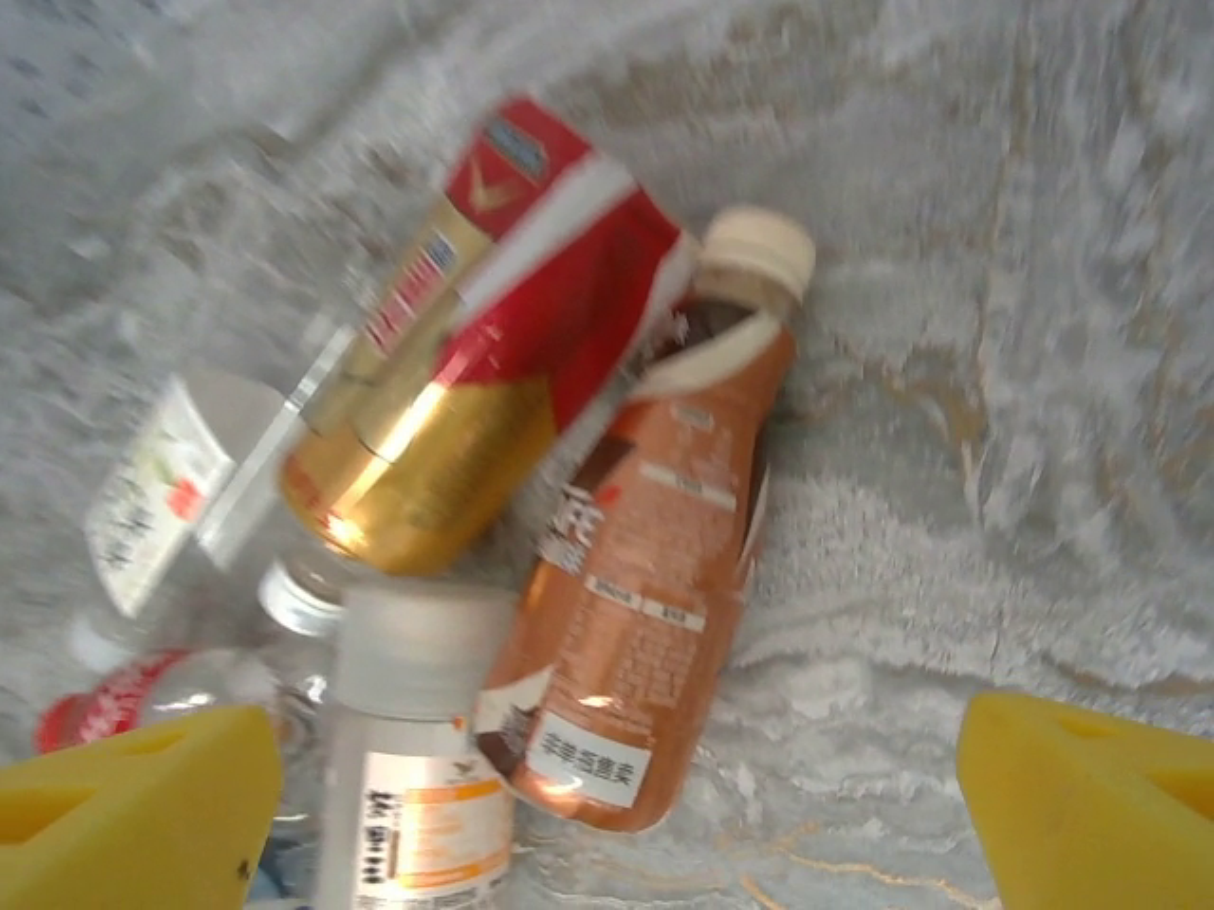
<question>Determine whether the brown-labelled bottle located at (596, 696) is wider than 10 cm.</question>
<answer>nope</answer>
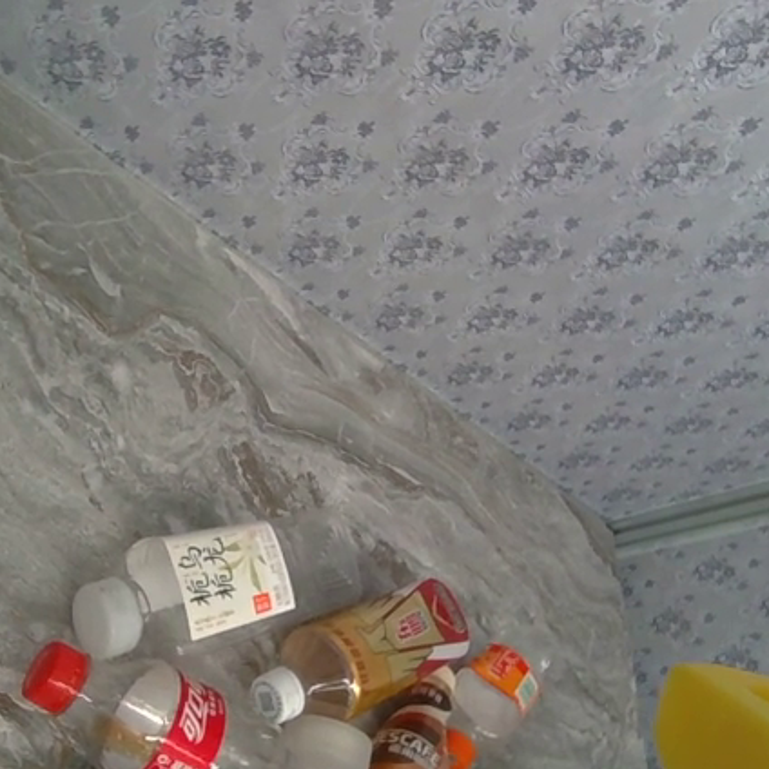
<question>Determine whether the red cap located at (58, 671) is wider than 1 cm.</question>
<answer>yep</answer>
